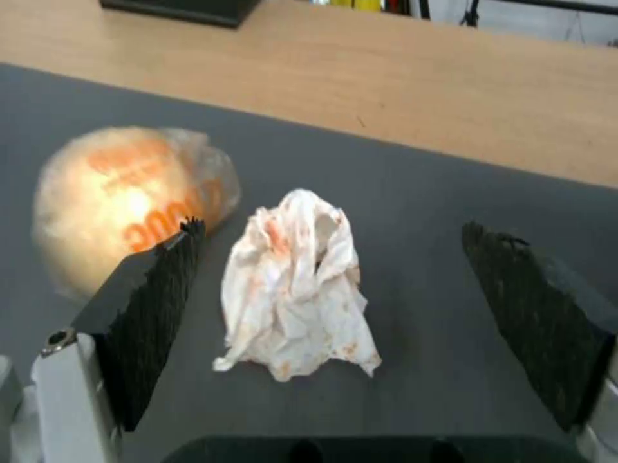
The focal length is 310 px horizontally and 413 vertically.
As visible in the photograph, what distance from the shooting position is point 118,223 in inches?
6.32

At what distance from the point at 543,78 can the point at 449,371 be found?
349 mm

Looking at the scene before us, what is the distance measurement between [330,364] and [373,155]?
0.145 meters

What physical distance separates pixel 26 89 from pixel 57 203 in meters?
0.217

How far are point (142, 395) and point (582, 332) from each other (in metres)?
0.111

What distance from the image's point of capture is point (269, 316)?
156mm

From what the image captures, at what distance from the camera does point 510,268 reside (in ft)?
0.325

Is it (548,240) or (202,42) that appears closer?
(548,240)

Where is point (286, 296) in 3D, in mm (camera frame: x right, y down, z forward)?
(-12, 25, 162)

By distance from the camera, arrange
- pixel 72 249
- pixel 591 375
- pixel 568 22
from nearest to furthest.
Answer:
pixel 591 375 → pixel 72 249 → pixel 568 22

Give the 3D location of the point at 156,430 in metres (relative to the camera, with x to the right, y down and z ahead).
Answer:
(-0.074, 0.072, 0.149)

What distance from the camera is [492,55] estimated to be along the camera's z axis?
400mm

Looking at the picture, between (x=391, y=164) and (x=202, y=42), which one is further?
(x=202, y=42)

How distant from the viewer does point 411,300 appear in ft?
0.635

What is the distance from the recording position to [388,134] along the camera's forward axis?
285mm

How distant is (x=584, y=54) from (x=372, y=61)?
30.8 cm

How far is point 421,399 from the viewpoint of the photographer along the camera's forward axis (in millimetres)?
163

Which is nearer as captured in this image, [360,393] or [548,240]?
[360,393]

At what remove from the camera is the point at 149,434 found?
0.487ft

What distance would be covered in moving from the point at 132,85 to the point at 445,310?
1.058ft

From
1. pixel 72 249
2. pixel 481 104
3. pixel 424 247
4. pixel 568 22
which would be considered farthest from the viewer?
pixel 568 22

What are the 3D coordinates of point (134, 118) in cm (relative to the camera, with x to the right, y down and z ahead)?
(-15.7, -7.6, 27.8)

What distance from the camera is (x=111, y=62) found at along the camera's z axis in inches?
13.24
